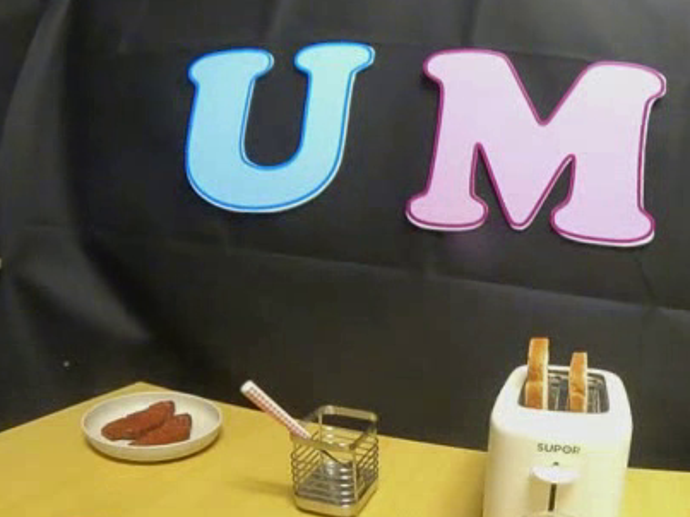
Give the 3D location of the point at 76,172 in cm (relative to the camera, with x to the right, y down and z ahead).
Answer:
(-56.8, -21.3, 105.5)

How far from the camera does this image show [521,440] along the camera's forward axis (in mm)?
412

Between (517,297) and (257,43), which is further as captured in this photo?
(257,43)

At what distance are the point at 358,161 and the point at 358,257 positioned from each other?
163 mm

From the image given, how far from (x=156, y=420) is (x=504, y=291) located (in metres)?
0.532

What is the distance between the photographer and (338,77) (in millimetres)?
853

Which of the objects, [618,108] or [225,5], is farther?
[225,5]

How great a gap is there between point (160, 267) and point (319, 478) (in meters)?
0.567

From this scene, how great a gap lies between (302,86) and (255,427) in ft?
1.958

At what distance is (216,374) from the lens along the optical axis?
93.6 cm

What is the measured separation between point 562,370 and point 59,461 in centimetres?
64.1

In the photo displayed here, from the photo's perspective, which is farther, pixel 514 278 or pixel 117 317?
pixel 117 317

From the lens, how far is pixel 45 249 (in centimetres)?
108.0

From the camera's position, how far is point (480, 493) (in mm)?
567

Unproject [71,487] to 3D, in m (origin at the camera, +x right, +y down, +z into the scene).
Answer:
(-0.346, 0.277, 0.553)

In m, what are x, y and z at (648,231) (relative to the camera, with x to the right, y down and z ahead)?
(0.407, -0.051, 0.685)

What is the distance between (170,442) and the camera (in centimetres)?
67.9

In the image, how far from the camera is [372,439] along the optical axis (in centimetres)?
57.3

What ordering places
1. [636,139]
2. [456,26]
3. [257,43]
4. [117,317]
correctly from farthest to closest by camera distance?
[117,317] → [257,43] → [456,26] → [636,139]

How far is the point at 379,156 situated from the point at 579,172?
0.290 meters

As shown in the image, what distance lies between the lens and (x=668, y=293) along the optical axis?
2.208 feet

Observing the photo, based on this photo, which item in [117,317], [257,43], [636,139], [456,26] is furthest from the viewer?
[117,317]

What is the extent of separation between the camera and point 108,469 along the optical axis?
0.612 meters
